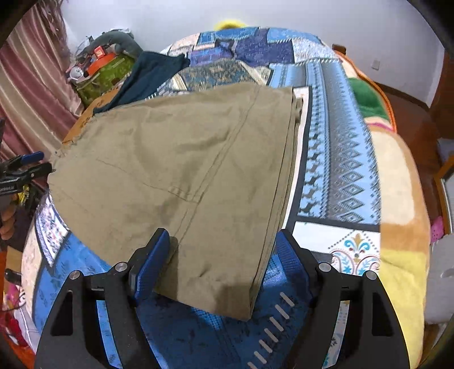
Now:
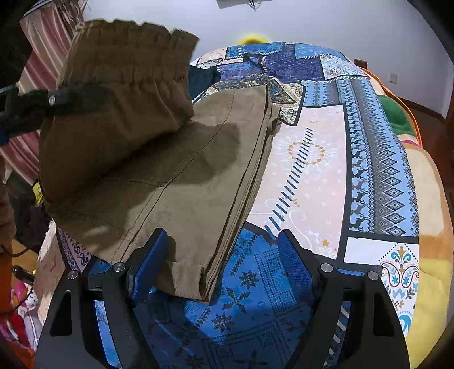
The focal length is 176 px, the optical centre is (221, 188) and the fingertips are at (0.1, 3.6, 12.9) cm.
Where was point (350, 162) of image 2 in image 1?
[306, 145]
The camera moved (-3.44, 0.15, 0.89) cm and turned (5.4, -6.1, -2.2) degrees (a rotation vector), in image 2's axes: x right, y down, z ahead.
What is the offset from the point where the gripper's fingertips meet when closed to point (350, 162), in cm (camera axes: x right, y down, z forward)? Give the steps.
Same point in image 1: (306, 145)
Lens distortion: too large to triangulate
Estimated depth: about 17.0 cm
Right of the camera: about 15.7 cm
Down from the camera: about -3.1 cm
From the fingertips = (right, down, depth) - fingertips = (15.7, -3.1, 17.0) - (0.1, 3.6, 12.9) = (15.6, -6.7, 4.1) cm
Between the fingers? no
